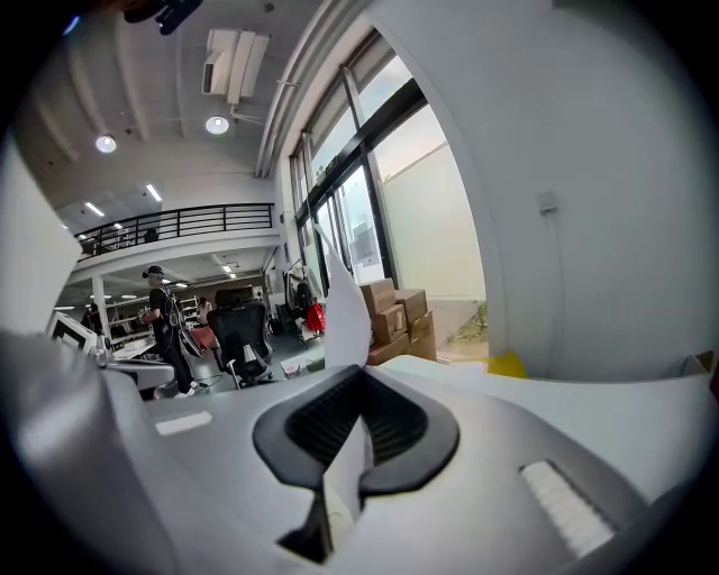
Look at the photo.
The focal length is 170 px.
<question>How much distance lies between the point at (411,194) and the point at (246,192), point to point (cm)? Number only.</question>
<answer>484.8</answer>
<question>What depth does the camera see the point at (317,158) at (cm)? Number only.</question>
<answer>267.0</answer>
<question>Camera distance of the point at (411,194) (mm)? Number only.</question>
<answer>1377</answer>
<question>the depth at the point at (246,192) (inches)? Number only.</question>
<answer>153.9</answer>
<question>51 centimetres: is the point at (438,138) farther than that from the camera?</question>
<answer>Yes</answer>
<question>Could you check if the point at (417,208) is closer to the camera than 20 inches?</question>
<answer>No</answer>
